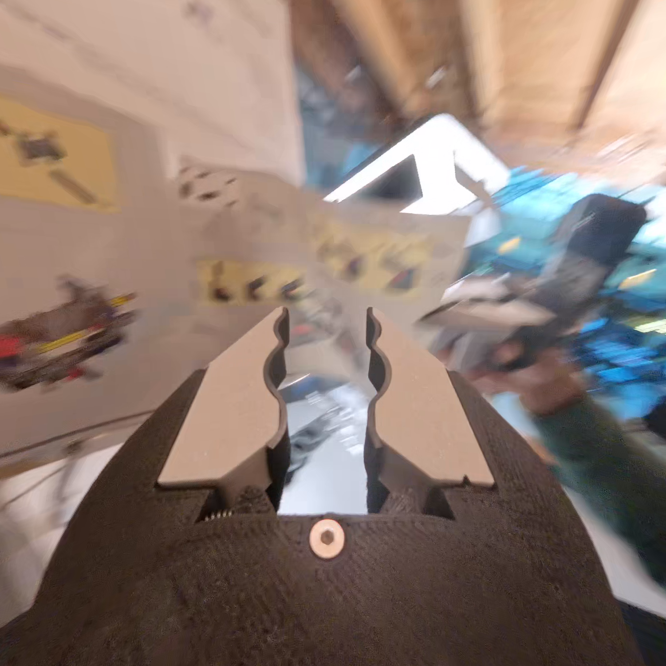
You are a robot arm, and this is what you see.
The distance from the camera to the surface at <294, 49> is 413.5 centimetres.
Measured from the camera, the surface at <99, 55> is 18.9 centimetres away.
The surface at <294, 49> and the surface at <586, 253> are 552.4 centimetres apart.
